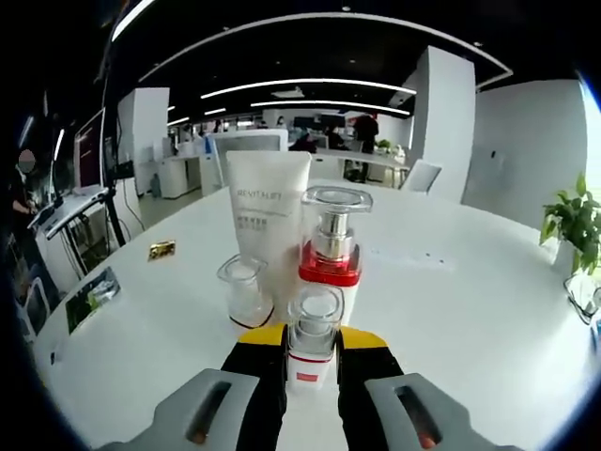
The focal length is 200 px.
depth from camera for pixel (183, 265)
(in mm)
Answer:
291 millimetres
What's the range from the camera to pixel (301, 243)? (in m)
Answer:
0.123 metres
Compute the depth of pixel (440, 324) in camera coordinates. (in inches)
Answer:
8.2 inches
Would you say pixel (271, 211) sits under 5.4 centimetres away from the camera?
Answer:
no
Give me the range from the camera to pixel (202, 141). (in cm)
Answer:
233.9 centimetres
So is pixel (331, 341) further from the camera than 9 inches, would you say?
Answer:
no
